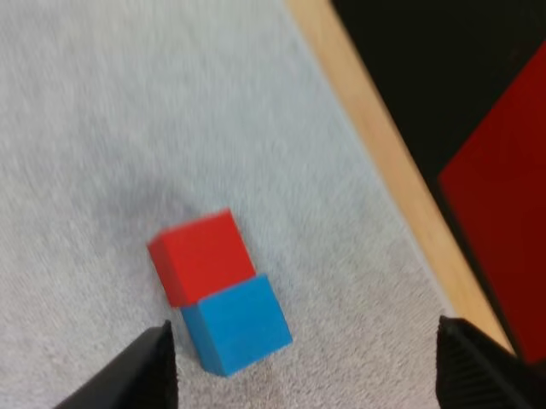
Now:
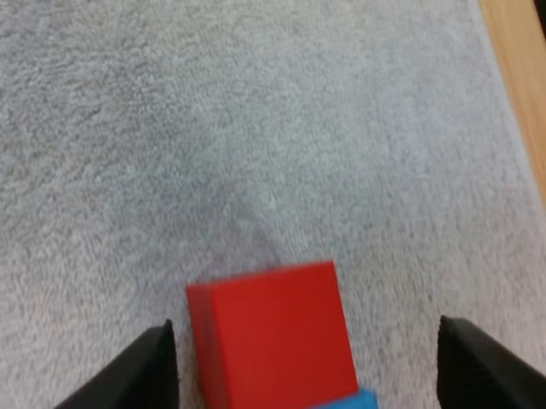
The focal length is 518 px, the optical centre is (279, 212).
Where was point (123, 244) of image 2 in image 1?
[99, 223]
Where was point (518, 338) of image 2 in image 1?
[361, 241]
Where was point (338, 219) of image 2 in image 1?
[231, 187]
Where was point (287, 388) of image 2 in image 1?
[211, 276]
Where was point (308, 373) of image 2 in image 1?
[221, 267]
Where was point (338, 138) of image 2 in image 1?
[222, 137]
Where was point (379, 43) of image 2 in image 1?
[237, 73]
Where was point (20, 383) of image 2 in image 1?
[55, 313]
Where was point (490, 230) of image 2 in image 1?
[332, 177]
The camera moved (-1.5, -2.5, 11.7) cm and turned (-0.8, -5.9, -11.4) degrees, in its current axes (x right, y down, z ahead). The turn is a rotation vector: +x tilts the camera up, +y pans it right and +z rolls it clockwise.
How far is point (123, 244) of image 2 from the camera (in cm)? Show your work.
Match in image 1: (99, 223)
Lens distortion: small
Without the rotation = (99, 223) rotated by (0.8, 5.9, 11.4) degrees = (159, 186)
Shift in y = 186 - 244 = -58 px
Pixels from centre = 186 - 212 = -26 px
Depth = (focal length × move down - pixels from centre × move ahead) / shift = (518 × (-2.5) - (-26) × 11.7) / (-58) = (-1295 - (-304.2)) / (-58) = -990.8 / (-58) = 17.1 cm
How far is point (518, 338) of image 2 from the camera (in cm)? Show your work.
Match in image 1: (361, 241)
Lens distortion: small
Without the rotation = (361, 241) rotated by (0.8, 5.9, 11.4) degrees = (409, 256)
Shift in x = 409 - 518 = -109 px
Pixels from centre = 409 - 279 = 130 px
Depth = (focal length × move right - pixels from centre × move ahead) / shift = (518 × (-1.5) - 130 × 11.7) / (-109) = (-777 - 1521) / (-109) = -2298 / (-109) = 21.1 cm
